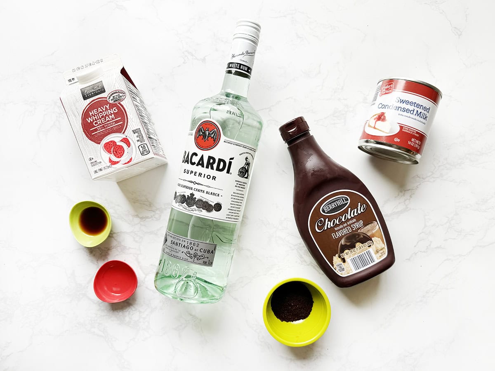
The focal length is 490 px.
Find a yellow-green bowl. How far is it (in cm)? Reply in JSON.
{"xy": [303, 326], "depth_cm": 58.0}
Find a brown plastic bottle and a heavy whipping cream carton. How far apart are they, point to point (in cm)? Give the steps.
Brown plastic bottle: pixel (335, 213), depth ~ 57.2 cm
Heavy whipping cream carton: pixel (109, 120), depth ~ 54.4 cm
Gap across the image ~ 27.4 cm
Depth gap = 57.2 - 54.4 = 2.8 cm
Total distance = sqrt(gap across the image**2 + depth gap**2) = sqrt(27.4**2 + 2.8**2) = 27.5 cm
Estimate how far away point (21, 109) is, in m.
0.627
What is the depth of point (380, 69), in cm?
60.5
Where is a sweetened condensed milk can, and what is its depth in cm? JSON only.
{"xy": [399, 119], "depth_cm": 53.9}
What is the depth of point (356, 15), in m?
0.605
